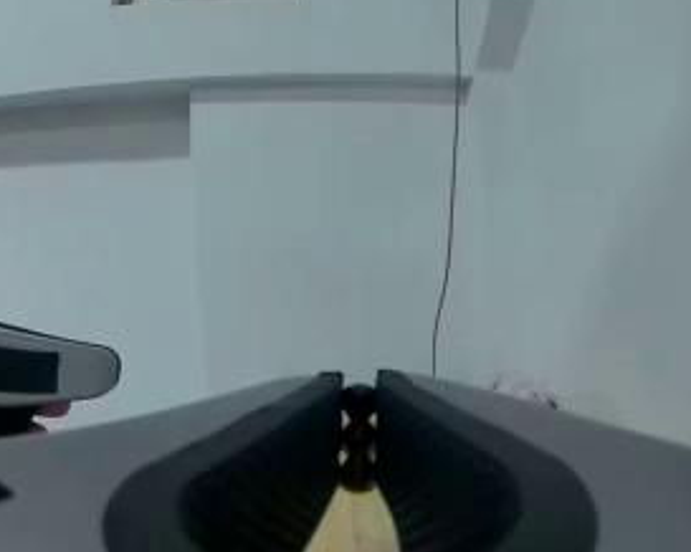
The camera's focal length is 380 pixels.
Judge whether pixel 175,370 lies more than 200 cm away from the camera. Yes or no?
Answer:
no
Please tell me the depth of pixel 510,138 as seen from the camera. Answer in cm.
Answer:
83.9
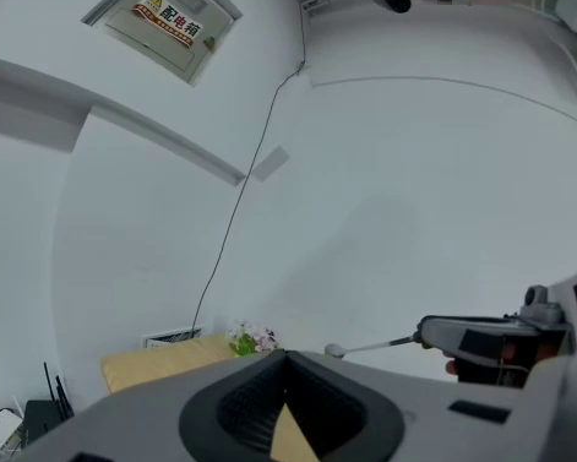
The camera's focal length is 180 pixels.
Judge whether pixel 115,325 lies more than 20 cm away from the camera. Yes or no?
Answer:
yes
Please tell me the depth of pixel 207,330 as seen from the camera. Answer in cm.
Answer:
84.8
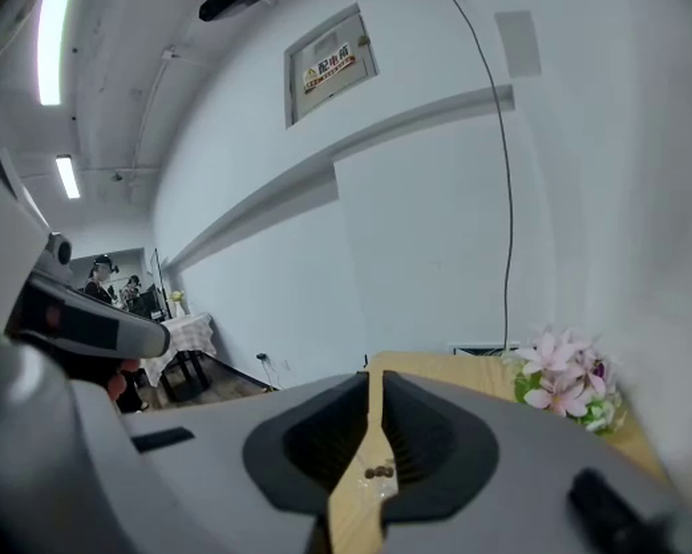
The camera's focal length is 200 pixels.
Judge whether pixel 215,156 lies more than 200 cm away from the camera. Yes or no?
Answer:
no
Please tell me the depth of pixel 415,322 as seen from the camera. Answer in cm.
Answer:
69.8
